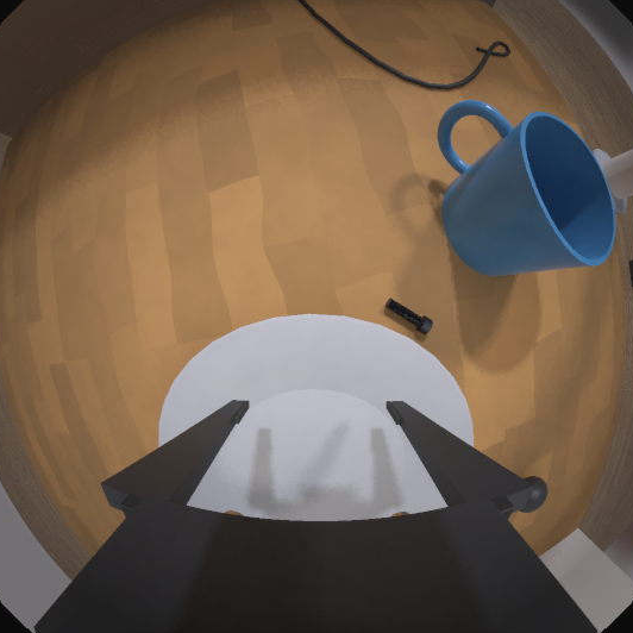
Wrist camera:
the plate near (315, 419) camera range	0.190 metres
closer one (the mug near (509, 202), the ball near (536, 495))	the mug
sensor-to-bolt near (411, 317) distance	0.178 metres
3D dist the plate near (315, 419) to the ball near (536, 495)	0.249 metres
